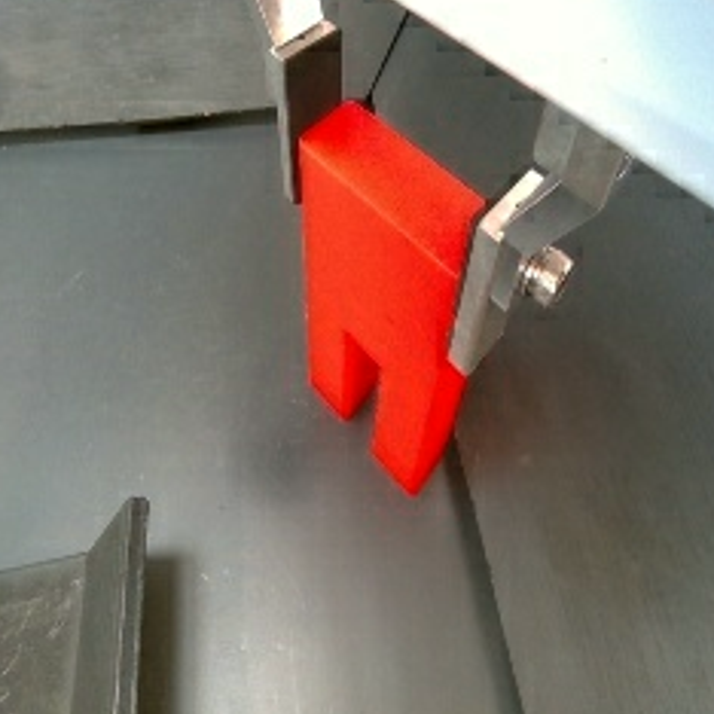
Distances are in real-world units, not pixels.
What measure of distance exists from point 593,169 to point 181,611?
0.17m

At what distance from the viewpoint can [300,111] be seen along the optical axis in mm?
152

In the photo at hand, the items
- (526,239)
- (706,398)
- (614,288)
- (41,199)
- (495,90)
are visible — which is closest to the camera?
(526,239)

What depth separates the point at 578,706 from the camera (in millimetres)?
149

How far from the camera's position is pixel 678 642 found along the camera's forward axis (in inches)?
5.36

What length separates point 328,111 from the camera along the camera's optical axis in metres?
0.16

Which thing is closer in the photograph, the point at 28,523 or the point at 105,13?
the point at 28,523

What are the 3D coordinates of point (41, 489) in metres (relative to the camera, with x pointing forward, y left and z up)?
(0.197, 0.131, -0.041)

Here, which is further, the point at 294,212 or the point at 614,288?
the point at 294,212

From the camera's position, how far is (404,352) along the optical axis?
0.16 meters

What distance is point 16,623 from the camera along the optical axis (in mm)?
168

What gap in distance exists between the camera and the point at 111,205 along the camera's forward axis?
0.889 ft

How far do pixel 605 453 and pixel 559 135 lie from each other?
0.10 meters

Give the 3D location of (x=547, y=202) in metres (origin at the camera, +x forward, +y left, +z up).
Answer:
(0.101, -0.040, 0.025)

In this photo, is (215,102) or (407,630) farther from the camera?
(215,102)

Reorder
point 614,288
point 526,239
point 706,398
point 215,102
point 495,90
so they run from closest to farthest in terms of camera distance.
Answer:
point 526,239 < point 706,398 < point 614,288 < point 495,90 < point 215,102

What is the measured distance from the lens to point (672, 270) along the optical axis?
161 millimetres

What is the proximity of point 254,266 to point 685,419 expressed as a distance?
19.6cm

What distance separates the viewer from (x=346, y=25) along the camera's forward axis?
30.1 cm

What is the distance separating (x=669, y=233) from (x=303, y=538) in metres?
0.16

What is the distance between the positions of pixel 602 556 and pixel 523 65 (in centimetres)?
12.8

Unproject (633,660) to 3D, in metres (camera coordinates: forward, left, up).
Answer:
(0.142, -0.082, -0.068)

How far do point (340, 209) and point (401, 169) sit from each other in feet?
0.07
